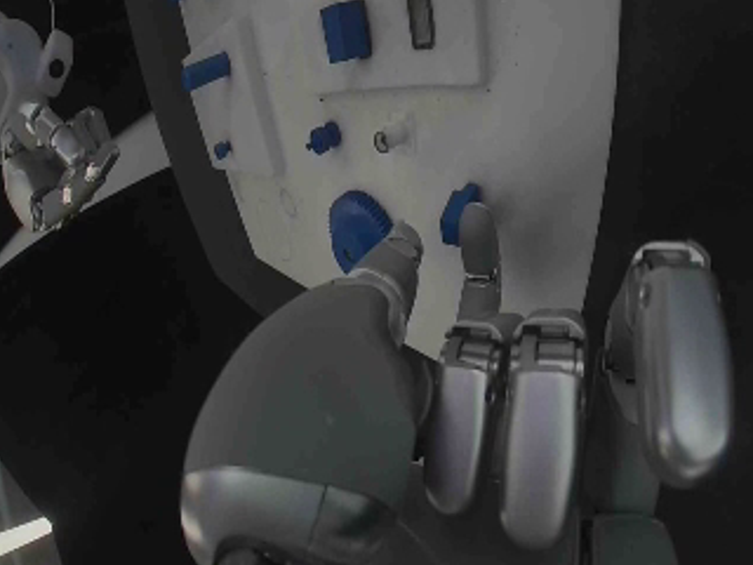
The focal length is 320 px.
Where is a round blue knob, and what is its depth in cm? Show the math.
Pixel: (358, 222)
Edge pixels: (332, 246), (375, 203)
Span in pixels = √((375 - 332)² + (246 - 203)²) = 61 px
Actual span ≈ 3.7 cm
Depth = focal length · actual span / span in pixels = 320 · 3.7 / 61 = 19.4 cm
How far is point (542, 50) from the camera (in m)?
0.097
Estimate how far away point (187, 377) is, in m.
1.197
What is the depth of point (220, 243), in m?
0.455
